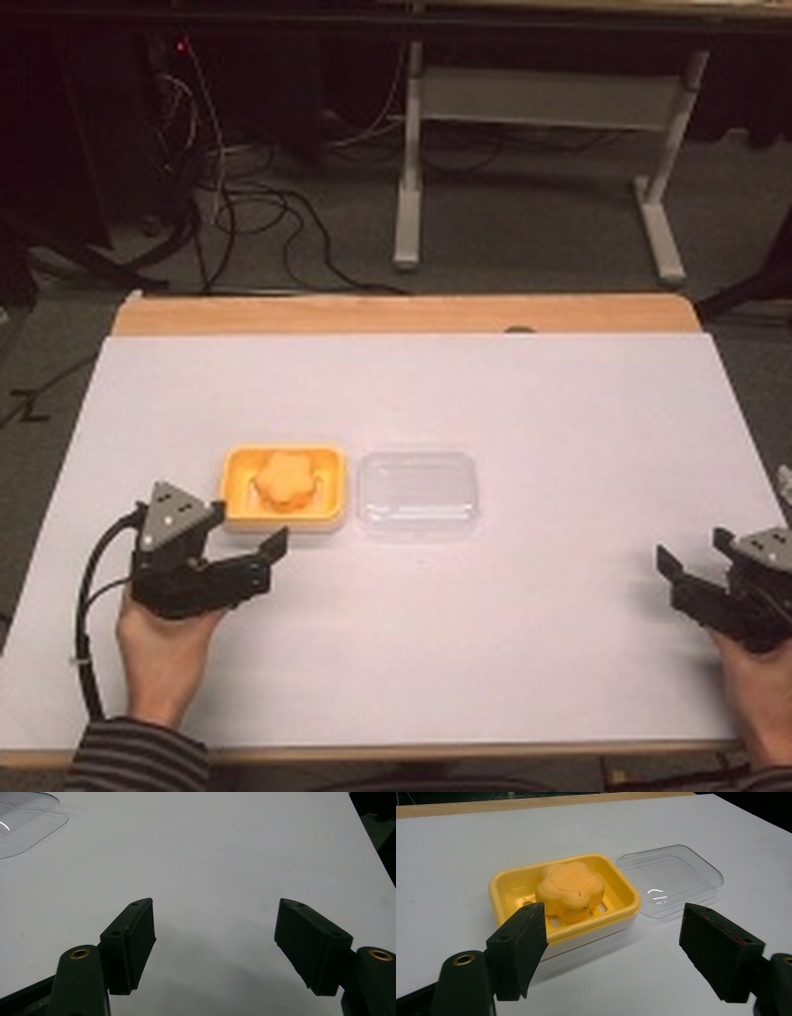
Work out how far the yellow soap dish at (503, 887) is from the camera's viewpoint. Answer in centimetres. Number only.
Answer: 19.6
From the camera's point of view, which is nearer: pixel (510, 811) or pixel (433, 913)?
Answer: pixel (433, 913)
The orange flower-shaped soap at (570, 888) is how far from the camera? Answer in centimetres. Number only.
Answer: 17.8
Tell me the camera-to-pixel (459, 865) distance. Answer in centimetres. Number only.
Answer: 24.4
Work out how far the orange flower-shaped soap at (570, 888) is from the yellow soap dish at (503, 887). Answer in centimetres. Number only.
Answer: 6.9
